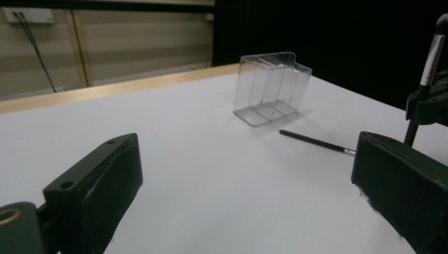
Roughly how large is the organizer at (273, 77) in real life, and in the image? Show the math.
Actual size ≈ 12.4 cm
Endpoints: (267, 121), (277, 53)
Apparent size = sqrt((277 - 267)^2 + (121 - 53)^2) = 69 px
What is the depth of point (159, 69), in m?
1.648
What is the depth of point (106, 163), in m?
0.069
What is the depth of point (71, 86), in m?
1.336
